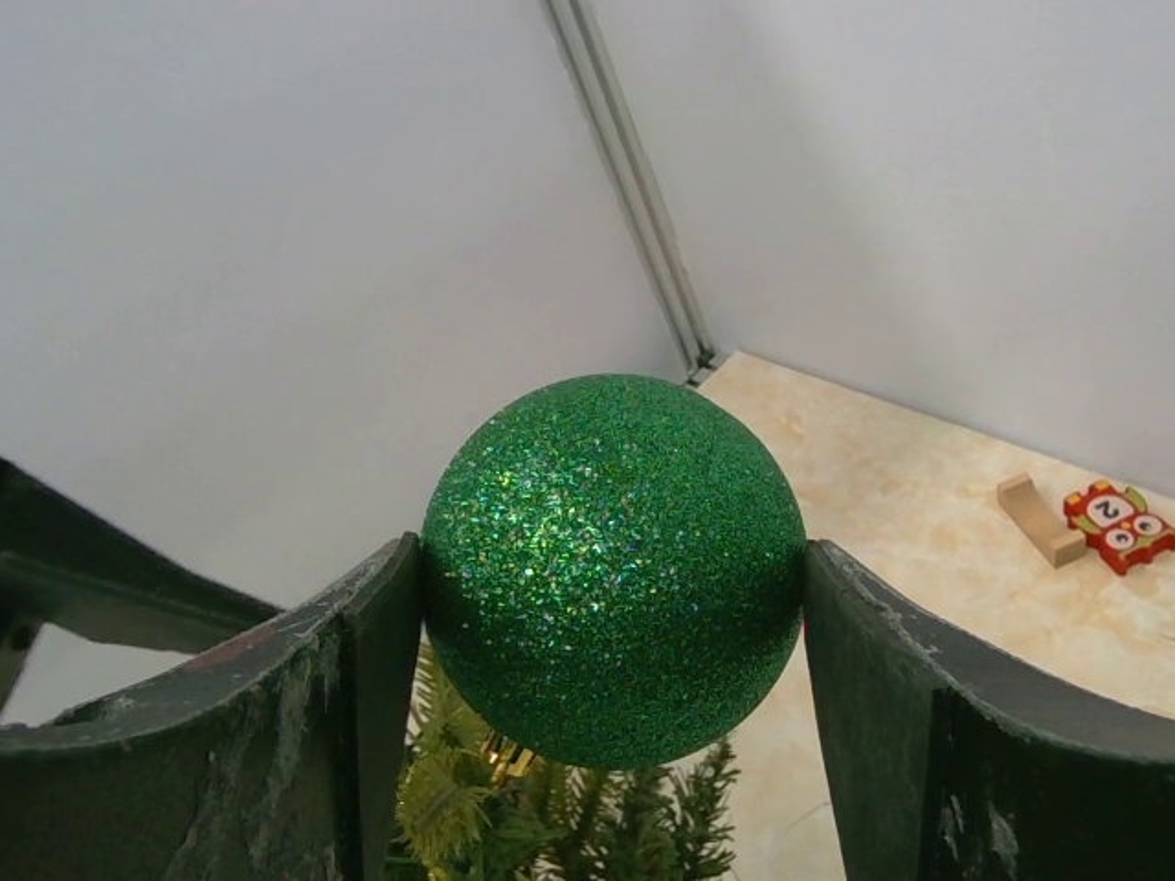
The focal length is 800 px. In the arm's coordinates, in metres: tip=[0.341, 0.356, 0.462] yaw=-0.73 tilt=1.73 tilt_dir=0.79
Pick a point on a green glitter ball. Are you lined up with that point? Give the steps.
Green glitter ball: pixel (614, 533)
Going straight down, the gripper lands at: (618, 555)
Offset right in the picture ~ 0.006 m
Offset up in the picture ~ -0.015 m (measured parallel to the ground, though from here the point appears above the landing spot)
Picture right, in the arm's axes = (cos(yaw), sin(yaw)) = (cos(-0.73), sin(-0.73)) = (0.745, -0.667)
Picture up, in the arm's axes = (-sin(yaw), cos(yaw)) = (0.667, 0.745)
Move = offset right * picture right + offset up * picture up = 0.006 * (0.745, -0.667) + (-0.015) * (0.667, 0.745) = (-0.006, -0.015) m
Goal = tip + move = (0.341, 0.356) + (-0.006, -0.015) = (0.335, 0.341) m
Distance to move = sqrt((-0.006)**2 + (-0.015)**2) = 0.016 m
Lined up (within 0.02 m)? 0.016 < 0.02, so yes
